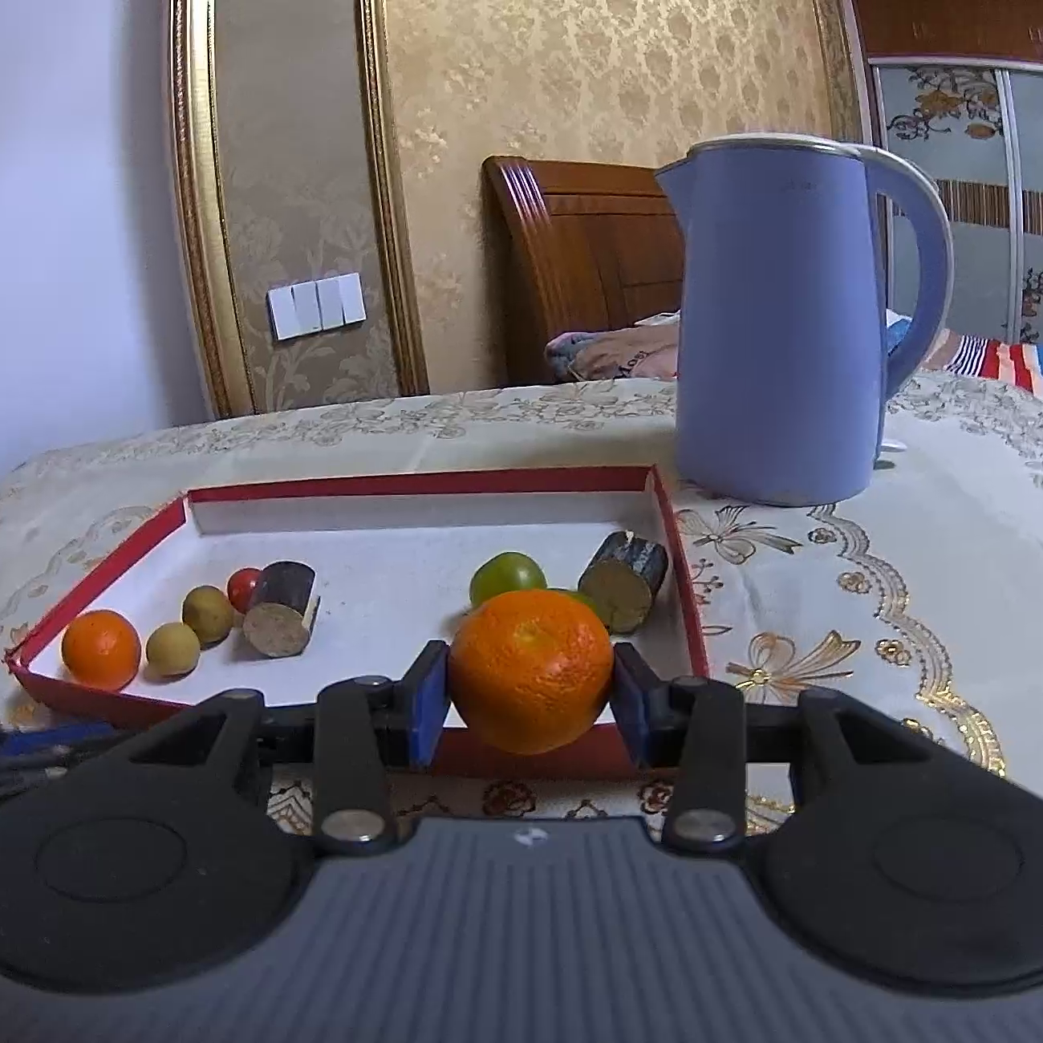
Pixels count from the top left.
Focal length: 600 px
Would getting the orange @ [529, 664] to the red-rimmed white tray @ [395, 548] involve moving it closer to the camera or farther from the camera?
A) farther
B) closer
A
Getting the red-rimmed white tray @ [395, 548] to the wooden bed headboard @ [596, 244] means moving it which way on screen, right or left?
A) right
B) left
A
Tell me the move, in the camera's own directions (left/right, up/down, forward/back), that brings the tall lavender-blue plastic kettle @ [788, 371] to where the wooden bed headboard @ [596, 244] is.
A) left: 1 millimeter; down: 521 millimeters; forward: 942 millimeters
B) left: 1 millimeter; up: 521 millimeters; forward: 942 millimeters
B
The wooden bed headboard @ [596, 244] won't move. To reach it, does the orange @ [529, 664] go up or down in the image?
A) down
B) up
B
